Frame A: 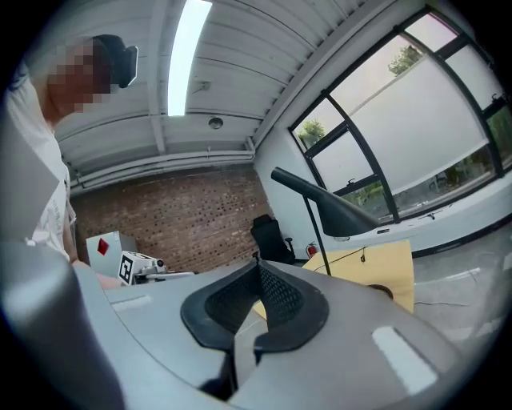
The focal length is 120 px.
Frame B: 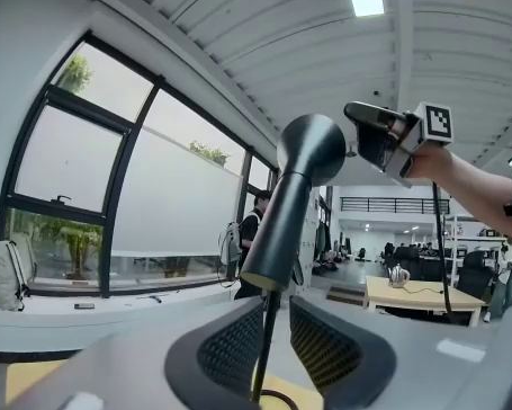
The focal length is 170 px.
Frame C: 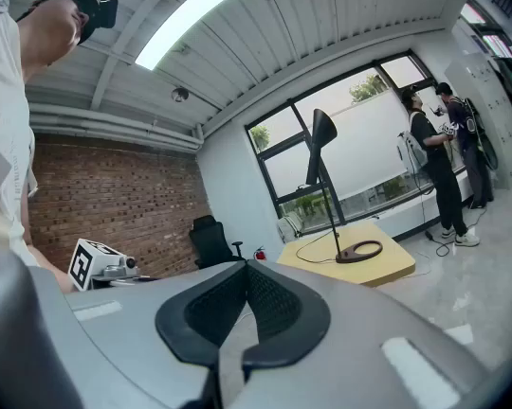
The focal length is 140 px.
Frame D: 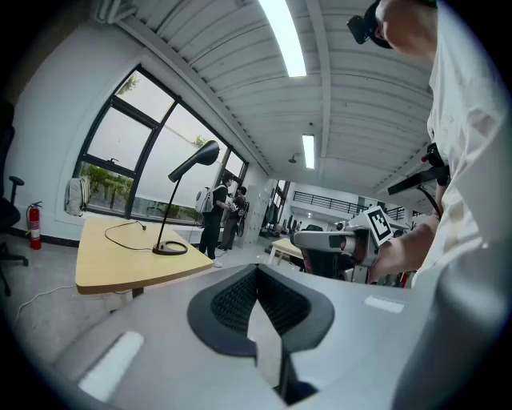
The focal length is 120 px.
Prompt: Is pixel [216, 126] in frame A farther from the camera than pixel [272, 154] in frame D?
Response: No

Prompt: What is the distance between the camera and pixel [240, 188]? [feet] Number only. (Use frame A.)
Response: 8.2

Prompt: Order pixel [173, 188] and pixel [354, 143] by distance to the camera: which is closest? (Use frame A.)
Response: pixel [354, 143]

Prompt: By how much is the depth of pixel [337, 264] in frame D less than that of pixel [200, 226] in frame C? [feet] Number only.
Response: 6.0

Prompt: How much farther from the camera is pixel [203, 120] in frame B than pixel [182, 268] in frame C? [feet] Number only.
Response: 1.0

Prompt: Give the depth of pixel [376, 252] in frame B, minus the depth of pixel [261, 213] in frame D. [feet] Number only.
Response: 2.7

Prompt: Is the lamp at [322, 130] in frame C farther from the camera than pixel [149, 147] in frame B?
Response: No

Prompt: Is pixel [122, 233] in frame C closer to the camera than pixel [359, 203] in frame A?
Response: Yes

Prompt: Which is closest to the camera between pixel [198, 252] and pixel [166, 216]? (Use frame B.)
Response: pixel [166, 216]

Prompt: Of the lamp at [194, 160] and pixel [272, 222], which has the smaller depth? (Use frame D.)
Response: lamp at [194, 160]

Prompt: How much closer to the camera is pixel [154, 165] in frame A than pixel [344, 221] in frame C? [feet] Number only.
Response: 1.4

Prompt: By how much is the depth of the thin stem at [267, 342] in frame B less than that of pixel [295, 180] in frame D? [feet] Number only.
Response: 13.6

